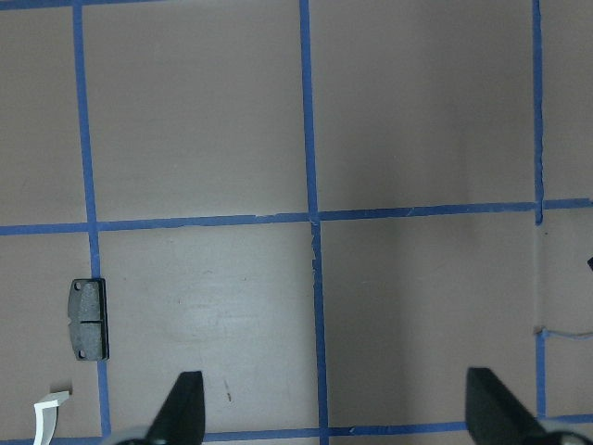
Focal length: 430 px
How much distance separates the camera from the surface at x=285, y=235? Reply in plain English. I'd say 46.6 centimeters.
How much distance separates the camera from the surface at x=271, y=313? Reply in plain English. I'd say 47.8 centimeters.
How much distance separates the camera from the surface at x=273, y=424? Reply in plain English. I'd say 49.4 centimeters.
